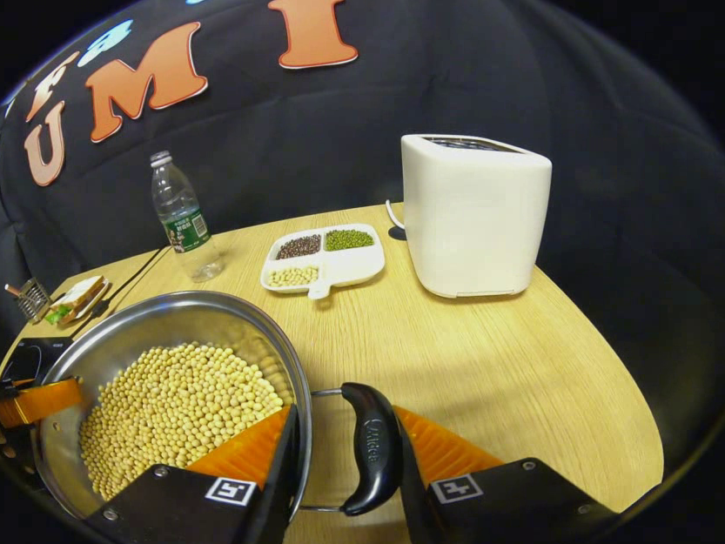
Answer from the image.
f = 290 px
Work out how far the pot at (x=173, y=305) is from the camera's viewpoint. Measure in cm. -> 19.5 cm
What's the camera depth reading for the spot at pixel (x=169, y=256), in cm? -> 47.9 cm
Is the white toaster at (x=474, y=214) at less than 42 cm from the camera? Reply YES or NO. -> YES
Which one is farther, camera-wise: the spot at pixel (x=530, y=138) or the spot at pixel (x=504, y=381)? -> the spot at pixel (x=530, y=138)
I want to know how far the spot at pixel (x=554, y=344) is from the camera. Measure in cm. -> 18.9 cm
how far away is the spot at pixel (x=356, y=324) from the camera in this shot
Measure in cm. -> 25.4 cm
